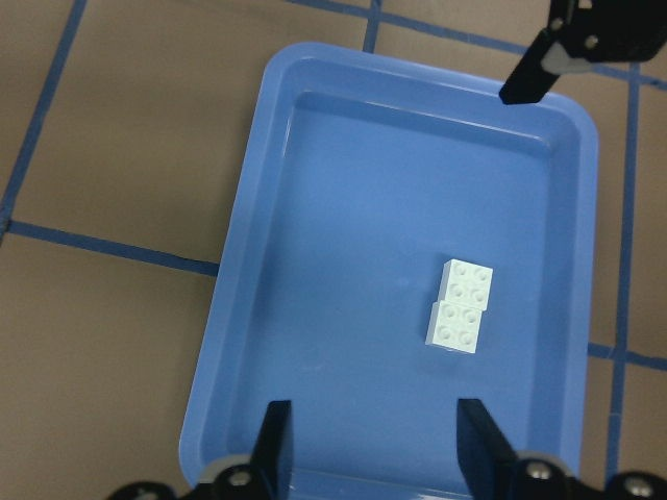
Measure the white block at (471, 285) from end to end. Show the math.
True size ≈ 3.8 cm
Endpoints: (442, 279), (489, 289)
Size in the image = sqrt((489 - 442)^2 + (289 - 279)^2) = 48 px
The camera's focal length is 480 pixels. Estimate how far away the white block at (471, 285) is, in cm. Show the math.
Distance = focal length * true size / size in the image = 480 * 3.8 / 48 = 38.0 cm
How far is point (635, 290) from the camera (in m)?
0.422
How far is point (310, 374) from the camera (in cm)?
36.9
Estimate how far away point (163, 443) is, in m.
0.353
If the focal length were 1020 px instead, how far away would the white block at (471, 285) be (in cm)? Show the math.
Distance = focal length * true size / size in the image = 1020 * 3.8 / 48 = 80.8 cm
